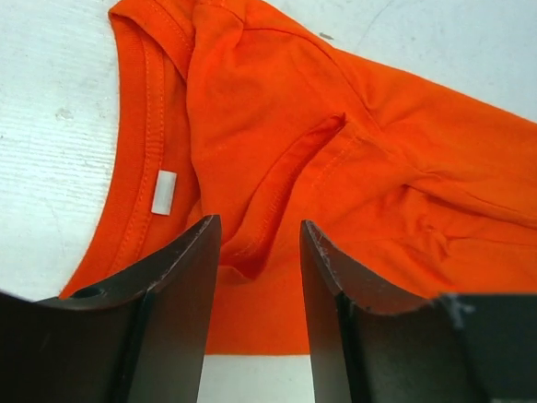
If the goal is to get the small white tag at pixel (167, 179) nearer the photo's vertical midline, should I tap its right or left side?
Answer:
Left.
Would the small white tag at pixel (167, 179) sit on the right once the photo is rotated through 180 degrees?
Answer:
Yes.
